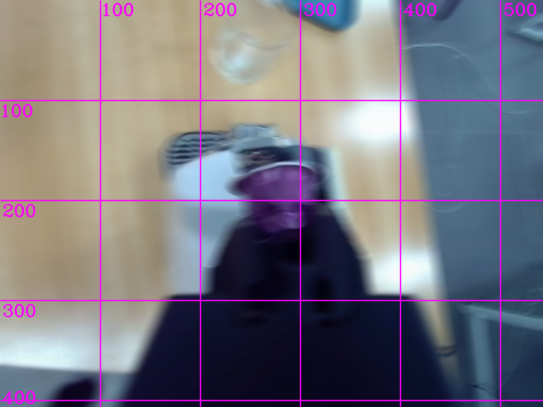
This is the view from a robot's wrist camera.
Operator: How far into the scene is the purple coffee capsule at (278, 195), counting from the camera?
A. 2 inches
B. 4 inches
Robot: B.
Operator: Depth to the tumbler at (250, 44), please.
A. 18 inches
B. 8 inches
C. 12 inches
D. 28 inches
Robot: C.
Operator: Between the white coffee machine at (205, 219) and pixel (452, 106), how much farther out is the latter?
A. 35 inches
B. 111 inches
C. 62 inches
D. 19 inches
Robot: C.
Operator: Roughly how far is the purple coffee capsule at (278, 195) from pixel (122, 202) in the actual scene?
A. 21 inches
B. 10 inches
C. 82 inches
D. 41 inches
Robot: B.
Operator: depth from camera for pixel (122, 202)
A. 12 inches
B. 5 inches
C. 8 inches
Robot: A.
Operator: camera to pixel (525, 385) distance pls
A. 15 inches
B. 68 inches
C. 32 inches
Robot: B.
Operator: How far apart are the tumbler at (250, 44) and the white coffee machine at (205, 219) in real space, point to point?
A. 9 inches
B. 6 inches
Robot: A.
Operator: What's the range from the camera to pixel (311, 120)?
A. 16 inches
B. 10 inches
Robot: A.
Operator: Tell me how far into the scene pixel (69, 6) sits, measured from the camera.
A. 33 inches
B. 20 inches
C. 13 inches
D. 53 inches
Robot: C.
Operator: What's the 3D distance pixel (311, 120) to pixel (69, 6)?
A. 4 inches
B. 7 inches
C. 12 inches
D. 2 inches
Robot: C.
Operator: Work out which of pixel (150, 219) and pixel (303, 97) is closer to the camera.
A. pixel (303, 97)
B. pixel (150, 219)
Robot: B.
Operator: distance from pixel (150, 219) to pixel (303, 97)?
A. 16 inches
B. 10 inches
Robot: B.
